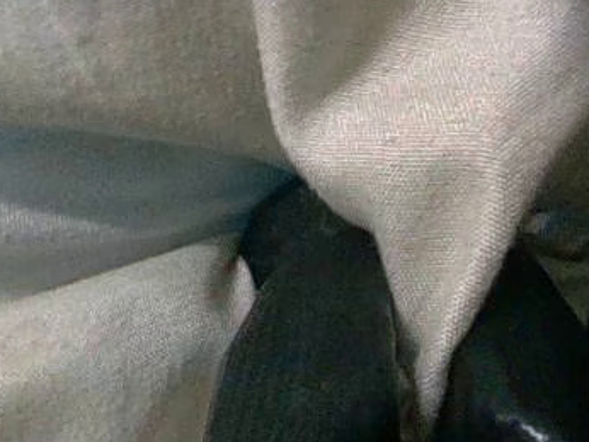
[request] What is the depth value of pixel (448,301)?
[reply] About 6.4cm
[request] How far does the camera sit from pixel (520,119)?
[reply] About 6.3cm
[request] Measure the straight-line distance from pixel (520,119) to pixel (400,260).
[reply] About 1.7cm
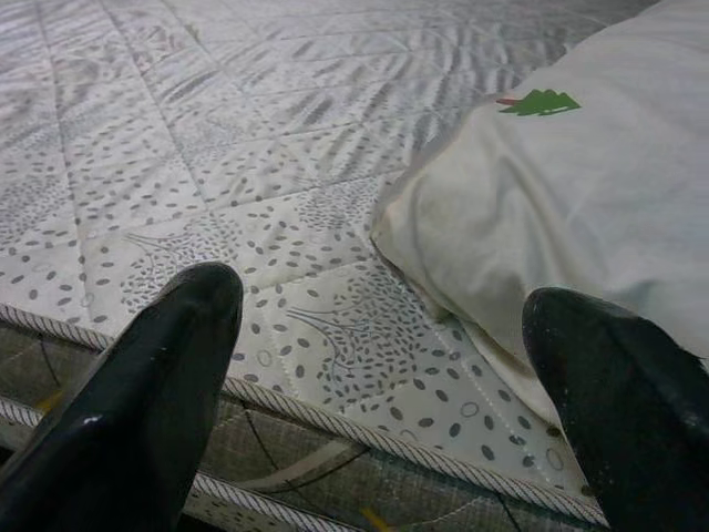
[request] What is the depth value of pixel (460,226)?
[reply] About 26.0cm
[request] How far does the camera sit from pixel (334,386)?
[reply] About 26.5cm
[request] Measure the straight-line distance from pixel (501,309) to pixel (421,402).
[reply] About 7.1cm
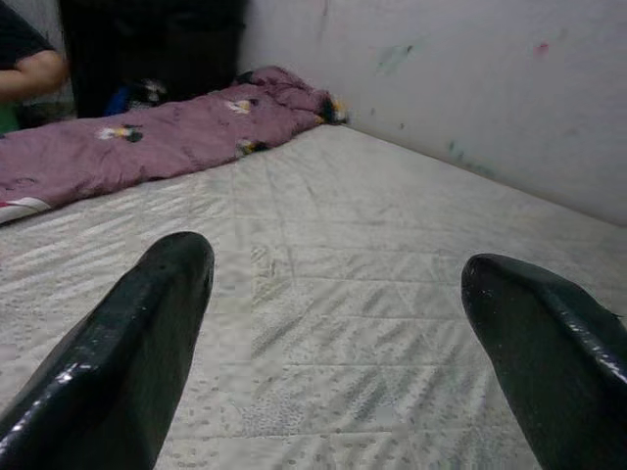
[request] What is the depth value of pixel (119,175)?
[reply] About 87.1cm
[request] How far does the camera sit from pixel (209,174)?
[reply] About 99.6cm
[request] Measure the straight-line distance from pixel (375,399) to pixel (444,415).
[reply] About 9.1cm
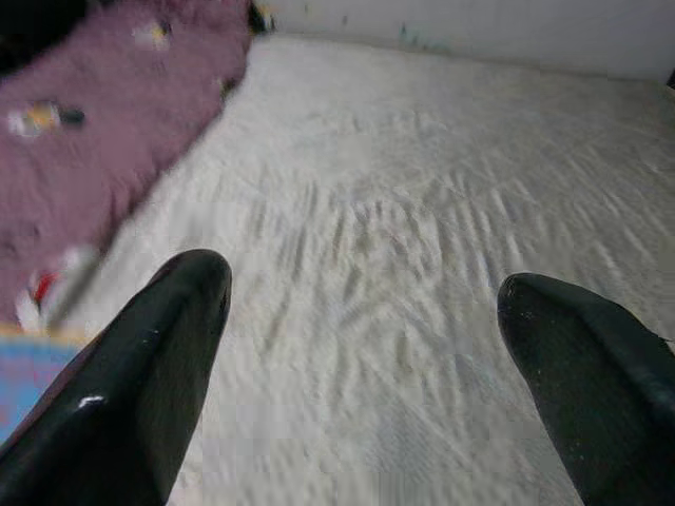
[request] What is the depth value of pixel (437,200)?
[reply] About 73.1cm
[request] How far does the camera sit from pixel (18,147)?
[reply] About 68.5cm
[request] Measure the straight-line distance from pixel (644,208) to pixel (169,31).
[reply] About 116.0cm
